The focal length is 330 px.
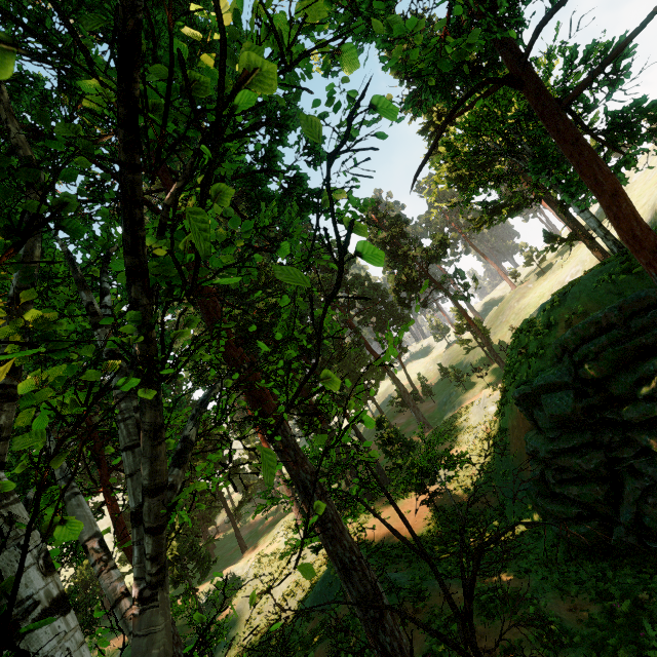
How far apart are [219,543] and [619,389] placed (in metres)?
59.5

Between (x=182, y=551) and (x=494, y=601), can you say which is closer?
(x=494, y=601)

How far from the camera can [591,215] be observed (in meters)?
15.8

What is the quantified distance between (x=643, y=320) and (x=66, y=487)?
1366cm

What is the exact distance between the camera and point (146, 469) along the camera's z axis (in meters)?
3.19

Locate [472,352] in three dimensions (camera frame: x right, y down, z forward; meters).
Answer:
(22.83, 3.82, 52.00)

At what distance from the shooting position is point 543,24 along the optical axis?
8281 millimetres

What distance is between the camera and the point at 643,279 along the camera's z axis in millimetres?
12273

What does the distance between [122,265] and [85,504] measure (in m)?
3.42

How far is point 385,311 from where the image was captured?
5350 cm

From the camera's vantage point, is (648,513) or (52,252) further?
(648,513)

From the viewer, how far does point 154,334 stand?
297cm

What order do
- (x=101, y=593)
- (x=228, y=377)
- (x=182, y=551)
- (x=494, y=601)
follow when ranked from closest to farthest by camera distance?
(x=228, y=377), (x=494, y=601), (x=182, y=551), (x=101, y=593)

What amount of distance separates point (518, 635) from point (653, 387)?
8.29m

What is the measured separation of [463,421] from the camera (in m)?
32.8

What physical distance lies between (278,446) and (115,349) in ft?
21.3

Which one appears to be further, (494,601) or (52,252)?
(494,601)

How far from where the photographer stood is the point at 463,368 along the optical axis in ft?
165

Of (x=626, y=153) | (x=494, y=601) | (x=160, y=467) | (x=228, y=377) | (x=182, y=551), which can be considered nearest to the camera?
(x=160, y=467)

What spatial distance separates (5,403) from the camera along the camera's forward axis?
333cm

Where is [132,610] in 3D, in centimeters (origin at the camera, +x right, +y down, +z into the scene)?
(-205, 296, 345)

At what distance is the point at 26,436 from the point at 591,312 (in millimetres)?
17248

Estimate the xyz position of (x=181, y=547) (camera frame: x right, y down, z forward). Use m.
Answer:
(-12.54, 18.66, 27.97)
